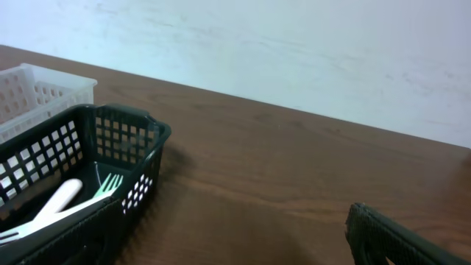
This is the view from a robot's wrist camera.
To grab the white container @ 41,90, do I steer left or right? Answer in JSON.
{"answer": "left"}

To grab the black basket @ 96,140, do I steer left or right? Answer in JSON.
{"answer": "left"}

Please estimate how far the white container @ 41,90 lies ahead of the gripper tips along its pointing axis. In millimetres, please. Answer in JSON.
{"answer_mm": 273}

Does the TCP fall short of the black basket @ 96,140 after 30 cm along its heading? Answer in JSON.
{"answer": false}

